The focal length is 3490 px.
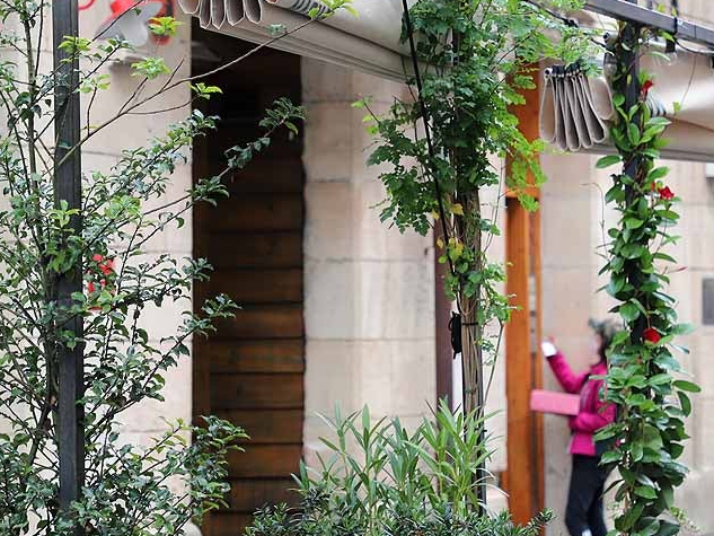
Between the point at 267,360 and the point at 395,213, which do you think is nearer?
the point at 395,213

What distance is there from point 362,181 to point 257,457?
72.4 inches

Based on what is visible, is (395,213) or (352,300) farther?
(352,300)

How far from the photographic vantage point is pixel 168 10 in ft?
59.5

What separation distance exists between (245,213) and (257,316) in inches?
25.1

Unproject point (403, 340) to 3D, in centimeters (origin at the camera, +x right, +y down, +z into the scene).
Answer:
(28, 43, 2077)

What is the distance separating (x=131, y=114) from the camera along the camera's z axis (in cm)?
1771

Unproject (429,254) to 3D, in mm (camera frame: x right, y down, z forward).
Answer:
(436, -82, 21076)

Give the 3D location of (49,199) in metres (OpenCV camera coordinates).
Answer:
(-0.83, -0.19, 9.41)

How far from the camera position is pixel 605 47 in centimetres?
1253

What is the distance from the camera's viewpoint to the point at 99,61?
9.47m

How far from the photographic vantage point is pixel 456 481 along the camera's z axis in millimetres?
10823

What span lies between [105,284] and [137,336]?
8.2 inches

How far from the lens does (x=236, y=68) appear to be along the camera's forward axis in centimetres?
2108

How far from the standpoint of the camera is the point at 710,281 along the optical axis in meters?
26.4

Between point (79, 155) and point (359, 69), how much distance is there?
6.35ft

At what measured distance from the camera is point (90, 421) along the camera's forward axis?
941 cm

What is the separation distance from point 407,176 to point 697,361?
14.5 metres

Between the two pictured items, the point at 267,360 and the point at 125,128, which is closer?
the point at 125,128

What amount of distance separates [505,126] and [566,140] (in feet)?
4.14

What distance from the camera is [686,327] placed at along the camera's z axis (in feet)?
40.4

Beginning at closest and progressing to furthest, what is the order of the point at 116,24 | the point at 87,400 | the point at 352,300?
1. the point at 87,400
2. the point at 116,24
3. the point at 352,300

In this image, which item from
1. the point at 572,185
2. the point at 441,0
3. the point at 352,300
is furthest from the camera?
the point at 572,185
